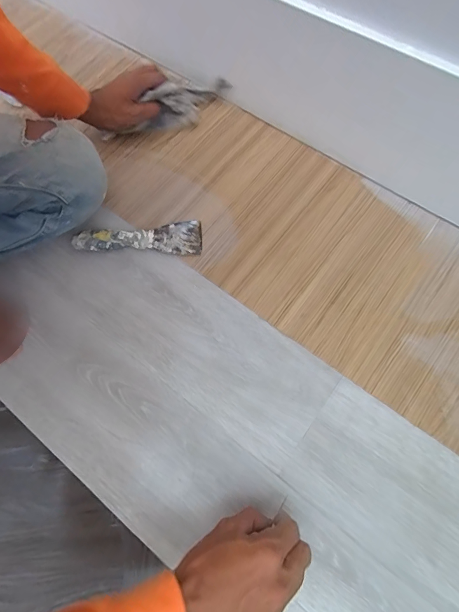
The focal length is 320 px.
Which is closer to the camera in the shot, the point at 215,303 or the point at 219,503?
the point at 219,503

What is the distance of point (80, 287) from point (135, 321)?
11.0 cm

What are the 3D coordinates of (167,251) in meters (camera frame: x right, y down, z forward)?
(-0.096, -0.084, 0.503)

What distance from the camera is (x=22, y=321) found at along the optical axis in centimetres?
47.1

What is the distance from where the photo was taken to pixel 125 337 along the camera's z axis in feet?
1.525

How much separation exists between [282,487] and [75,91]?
2.005 ft

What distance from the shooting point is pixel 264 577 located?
27.0cm

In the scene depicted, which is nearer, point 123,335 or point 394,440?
point 394,440

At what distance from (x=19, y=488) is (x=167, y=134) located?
1.955 feet

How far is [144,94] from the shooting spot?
541 mm

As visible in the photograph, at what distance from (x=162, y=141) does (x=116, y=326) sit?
35.8 centimetres

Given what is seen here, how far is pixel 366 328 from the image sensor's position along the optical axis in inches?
17.95

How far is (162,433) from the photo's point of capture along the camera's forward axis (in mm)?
423

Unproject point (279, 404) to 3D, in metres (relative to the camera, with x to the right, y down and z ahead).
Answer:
(0.065, 0.130, 0.427)

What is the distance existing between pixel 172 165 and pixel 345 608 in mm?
655

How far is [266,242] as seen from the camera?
20.06 inches

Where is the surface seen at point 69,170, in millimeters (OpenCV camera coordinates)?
(-207, -175, 418)

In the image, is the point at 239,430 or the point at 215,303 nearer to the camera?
the point at 239,430

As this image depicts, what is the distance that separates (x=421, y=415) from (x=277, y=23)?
1.777ft

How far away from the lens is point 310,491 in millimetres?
391

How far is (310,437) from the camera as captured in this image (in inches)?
16.27
